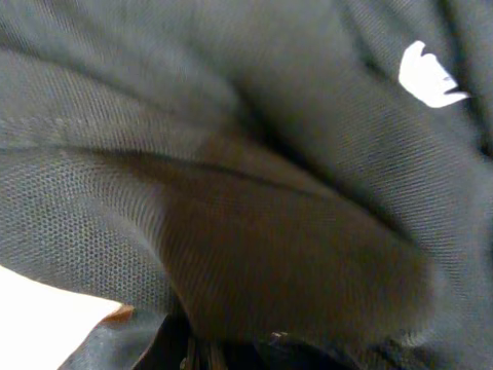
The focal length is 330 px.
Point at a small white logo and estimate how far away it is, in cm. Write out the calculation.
Location: (426, 80)
Edge pixels: (404, 53), (448, 105)
Span in the image = √((448 − 404)² + (105 − 53)²) = 68 px
Actual span ≈ 1.9 cm
Depth = focal length × actual span / span in the image = 330 × 1.9 / 68 = 9.2 cm
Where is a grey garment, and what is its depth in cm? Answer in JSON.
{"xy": [171, 152], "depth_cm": 9.0}
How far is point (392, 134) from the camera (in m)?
0.09
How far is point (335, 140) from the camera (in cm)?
9.0
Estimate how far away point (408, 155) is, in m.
0.08
